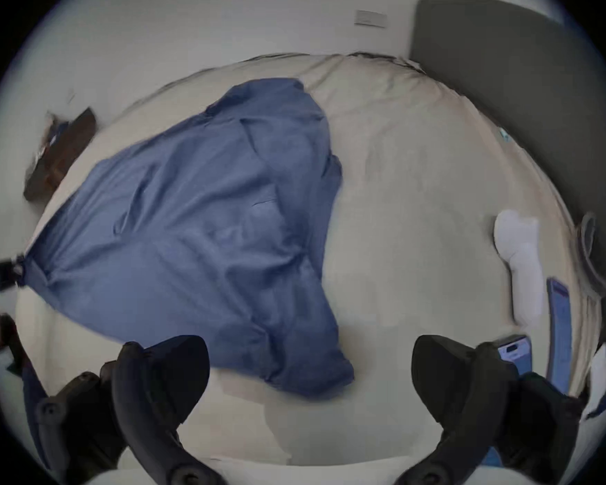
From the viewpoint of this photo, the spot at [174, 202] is 20.6 centimetres away.
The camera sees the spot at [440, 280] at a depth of 14.4 centimetres.
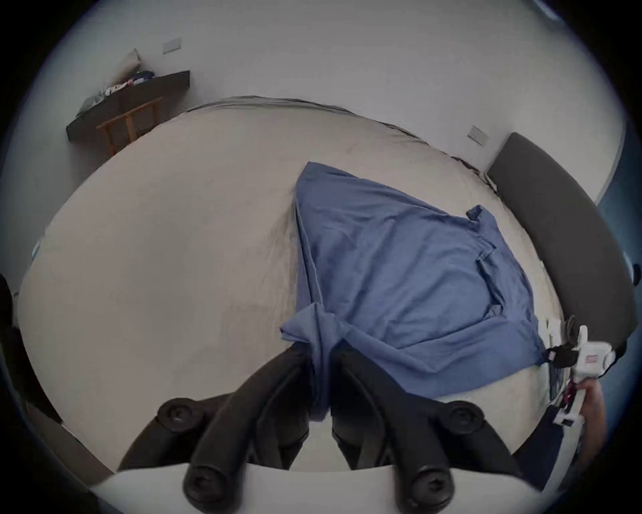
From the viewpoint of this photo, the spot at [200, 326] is 17.0 centimetres away.
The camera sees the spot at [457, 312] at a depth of 25.4 centimetres.
